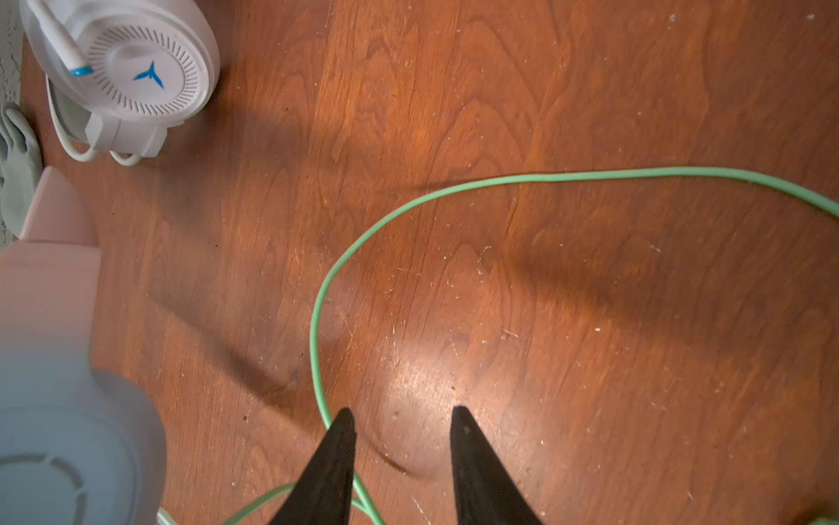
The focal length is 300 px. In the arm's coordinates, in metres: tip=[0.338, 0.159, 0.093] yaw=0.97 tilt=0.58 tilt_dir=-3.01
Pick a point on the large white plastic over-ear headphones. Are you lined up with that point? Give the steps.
Large white plastic over-ear headphones: pixel (126, 57)
Going straight down, the gripper lands at: (457, 341)
Offset right in the picture: about -0.193 m
Offset up in the picture: about 0.162 m
Picture right, in the arm's axes = (cos(yaw), sin(yaw)) = (cos(0.97), sin(0.97)) = (0.565, 0.825)
Picture up, in the arm's axes = (-sin(yaw), cos(yaw)) = (-0.825, 0.565)
Move = offset right * picture right + offset up * picture up = -0.193 * (0.565, 0.825) + 0.162 * (-0.825, 0.565) = (-0.243, -0.068) m
Goal = tip + move = (0.338, 0.159) + (-0.243, -0.068) = (0.095, 0.091) m
Distance to move = sqrt((-0.243)^2 + (-0.068)^2) = 0.252 m
Lined up (within 0.02 m)? 0.252 >= 0.02, so no
